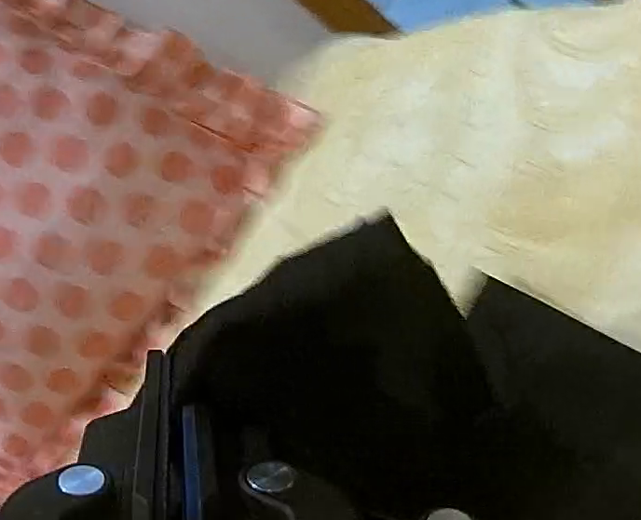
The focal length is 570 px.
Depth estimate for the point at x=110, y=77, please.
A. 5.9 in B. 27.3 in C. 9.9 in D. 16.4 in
D
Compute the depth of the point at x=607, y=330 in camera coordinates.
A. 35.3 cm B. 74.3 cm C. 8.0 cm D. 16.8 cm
D
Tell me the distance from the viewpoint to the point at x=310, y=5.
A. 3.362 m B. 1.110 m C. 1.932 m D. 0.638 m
D
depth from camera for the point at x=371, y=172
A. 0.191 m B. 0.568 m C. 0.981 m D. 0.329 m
D
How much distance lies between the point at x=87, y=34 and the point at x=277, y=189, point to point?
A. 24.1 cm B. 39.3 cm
A
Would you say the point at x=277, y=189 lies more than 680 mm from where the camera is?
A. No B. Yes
A
